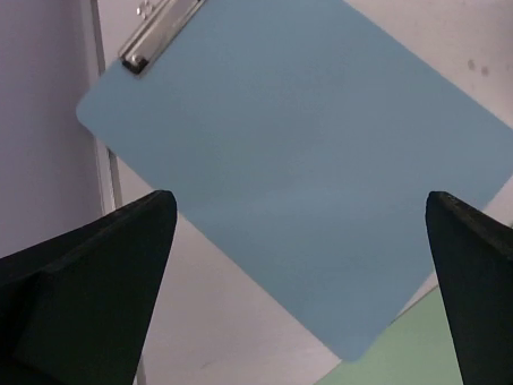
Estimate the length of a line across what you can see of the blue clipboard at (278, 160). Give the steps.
Actual size ≈ 21.5 cm
Endpoints: (211, 240), (385, 33)
Size in pixels = √((385 - 211)² + (240 - 33)²) = 270 px
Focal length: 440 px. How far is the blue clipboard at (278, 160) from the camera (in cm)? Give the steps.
Distance = focal length × actual size / size in pixels = 440 × 21.5 / 270 = 35.0 cm
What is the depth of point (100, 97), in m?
0.37
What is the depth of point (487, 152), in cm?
33.5
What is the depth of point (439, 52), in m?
0.34
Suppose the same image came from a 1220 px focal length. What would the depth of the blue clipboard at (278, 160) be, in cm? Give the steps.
Distance = focal length × actual size / size in pixels = 1220 × 21.5 / 270 = 97.1 cm
